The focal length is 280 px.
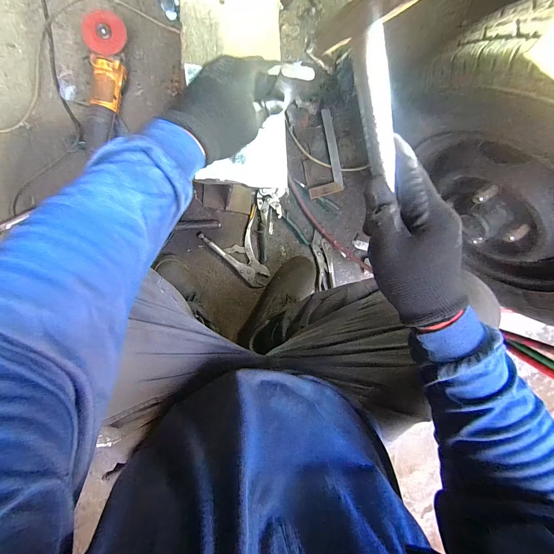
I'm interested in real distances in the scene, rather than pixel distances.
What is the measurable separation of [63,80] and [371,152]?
0.779 metres

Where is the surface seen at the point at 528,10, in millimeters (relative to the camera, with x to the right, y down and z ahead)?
(283, -301, 322)

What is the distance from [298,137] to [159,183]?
598 millimetres

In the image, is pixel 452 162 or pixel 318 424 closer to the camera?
pixel 318 424

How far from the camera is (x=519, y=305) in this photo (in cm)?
59.9

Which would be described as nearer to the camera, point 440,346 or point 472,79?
point 440,346

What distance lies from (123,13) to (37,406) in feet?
2.891

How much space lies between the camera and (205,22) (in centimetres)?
41.3

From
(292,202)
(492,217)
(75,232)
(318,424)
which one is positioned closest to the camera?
(75,232)

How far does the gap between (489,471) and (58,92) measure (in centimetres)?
101.9

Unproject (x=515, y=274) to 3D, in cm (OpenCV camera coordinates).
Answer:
(45.5, -0.7, 56.4)

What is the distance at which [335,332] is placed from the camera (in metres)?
0.460

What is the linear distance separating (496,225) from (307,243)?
406 millimetres

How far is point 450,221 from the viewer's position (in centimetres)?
24.8

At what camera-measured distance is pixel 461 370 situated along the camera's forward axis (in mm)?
268

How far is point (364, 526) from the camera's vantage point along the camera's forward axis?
228mm

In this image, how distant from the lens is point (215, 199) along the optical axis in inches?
28.07

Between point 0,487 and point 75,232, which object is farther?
point 75,232

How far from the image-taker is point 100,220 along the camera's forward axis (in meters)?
0.218

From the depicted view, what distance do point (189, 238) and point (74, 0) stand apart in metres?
0.608

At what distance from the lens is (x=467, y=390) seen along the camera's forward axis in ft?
0.919

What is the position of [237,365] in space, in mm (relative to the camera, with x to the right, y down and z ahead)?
(-61, 131, 417)

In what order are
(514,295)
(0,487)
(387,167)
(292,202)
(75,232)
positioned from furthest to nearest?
(292,202) > (514,295) > (387,167) > (75,232) > (0,487)
